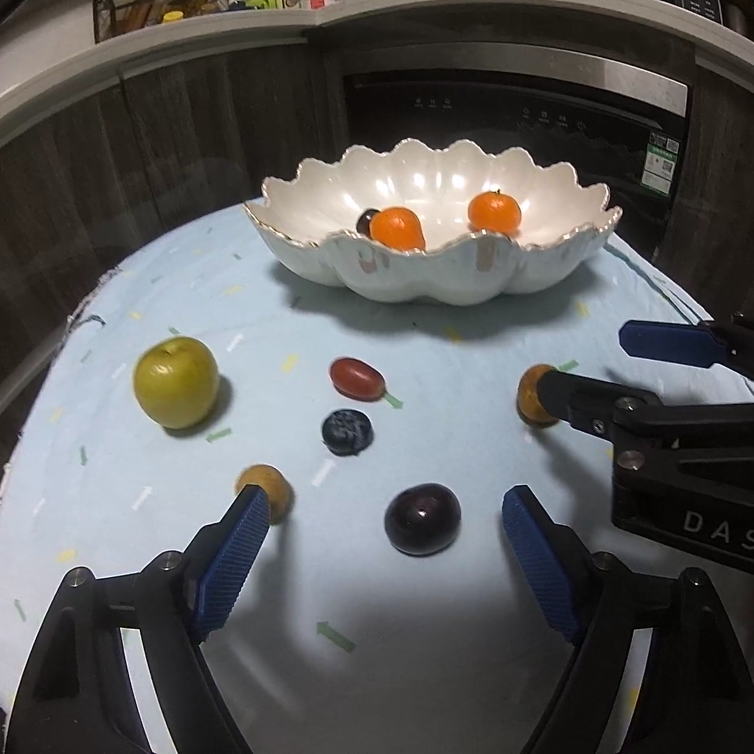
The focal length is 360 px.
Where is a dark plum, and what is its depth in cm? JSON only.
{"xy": [423, 521], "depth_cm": 11.3}
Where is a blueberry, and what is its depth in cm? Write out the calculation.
Pixel: (348, 430)
Edge pixels: (321, 434), (373, 429)
Apparent size = √((373 − 321)² + (434 − 429)²) = 52 px
Physical size ≈ 2.3 cm
Depth = focal length × physical size ÷ apparent size = 360 × 2.3 ÷ 52 = 15.9 cm
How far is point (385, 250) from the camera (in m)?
0.15
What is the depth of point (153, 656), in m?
0.04
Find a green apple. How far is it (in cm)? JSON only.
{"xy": [177, 381], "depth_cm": 14.8}
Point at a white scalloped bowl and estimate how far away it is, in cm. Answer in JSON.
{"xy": [562, 256], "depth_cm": 16.2}
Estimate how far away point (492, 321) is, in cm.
20.9
